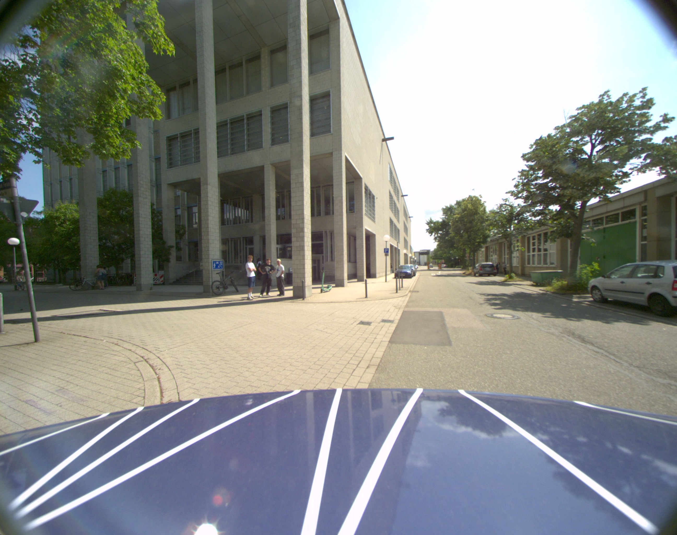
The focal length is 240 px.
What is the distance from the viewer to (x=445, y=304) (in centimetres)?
964

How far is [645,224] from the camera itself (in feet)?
35.5

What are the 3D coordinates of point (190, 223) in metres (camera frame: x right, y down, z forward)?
(-18.17, -5.67, 28.99)

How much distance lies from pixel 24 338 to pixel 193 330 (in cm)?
329

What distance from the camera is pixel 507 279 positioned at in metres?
19.4

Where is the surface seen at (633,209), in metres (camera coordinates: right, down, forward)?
(14.89, -3.07, 12.06)

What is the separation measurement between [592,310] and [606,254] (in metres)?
9.53

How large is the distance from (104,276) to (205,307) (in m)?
12.9

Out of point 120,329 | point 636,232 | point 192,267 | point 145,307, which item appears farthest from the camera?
point 192,267

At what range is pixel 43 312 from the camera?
8200 millimetres

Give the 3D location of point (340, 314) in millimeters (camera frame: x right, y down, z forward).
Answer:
(29, 1485, 8037)

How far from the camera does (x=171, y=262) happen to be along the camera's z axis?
21.3m

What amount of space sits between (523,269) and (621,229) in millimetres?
12935

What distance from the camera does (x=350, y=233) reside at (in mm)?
23942

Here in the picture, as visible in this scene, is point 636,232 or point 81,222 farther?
point 81,222

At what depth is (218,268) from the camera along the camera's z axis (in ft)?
39.0

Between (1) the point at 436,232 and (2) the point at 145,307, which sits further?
(1) the point at 436,232

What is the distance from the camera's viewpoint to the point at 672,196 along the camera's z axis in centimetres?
1016

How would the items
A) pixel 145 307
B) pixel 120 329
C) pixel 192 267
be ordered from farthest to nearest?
pixel 192 267 → pixel 145 307 → pixel 120 329

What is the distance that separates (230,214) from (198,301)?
57.3 feet

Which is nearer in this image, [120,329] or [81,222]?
[120,329]

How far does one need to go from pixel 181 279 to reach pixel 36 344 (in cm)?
1938

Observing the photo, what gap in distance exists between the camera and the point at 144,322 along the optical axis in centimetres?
665
